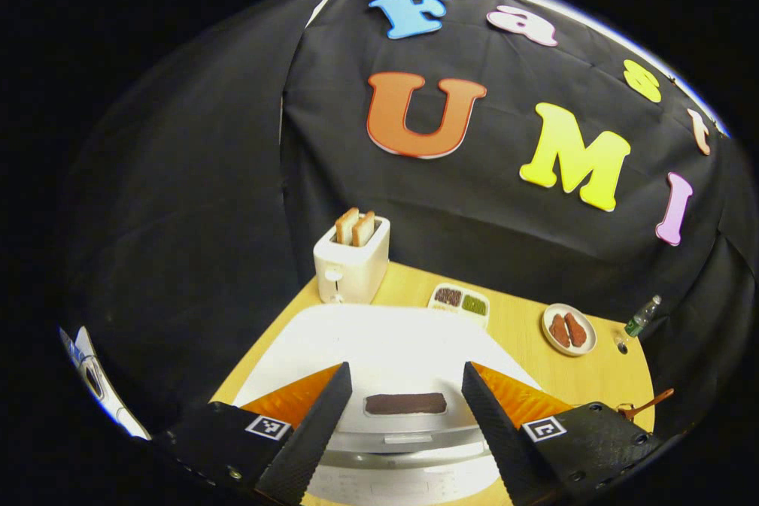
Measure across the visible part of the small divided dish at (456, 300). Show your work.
Actual size ~ 16.0 cm
Opposite edges: (432, 292), (489, 313)
Apparent size = sqrt((489 - 432)**2 + (313 - 292)**2) = 61 px
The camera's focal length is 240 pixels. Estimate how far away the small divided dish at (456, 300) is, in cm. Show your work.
Distance = focal length * actual size / apparent size = 240 * 16.0 / 61 = 63.0 cm
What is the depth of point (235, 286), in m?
0.635
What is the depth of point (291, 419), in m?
0.075
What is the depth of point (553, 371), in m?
0.449
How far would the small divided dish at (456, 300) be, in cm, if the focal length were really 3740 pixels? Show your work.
Distance = focal length * actual size / apparent size = 3740 * 16.0 / 61 = 981.0 cm
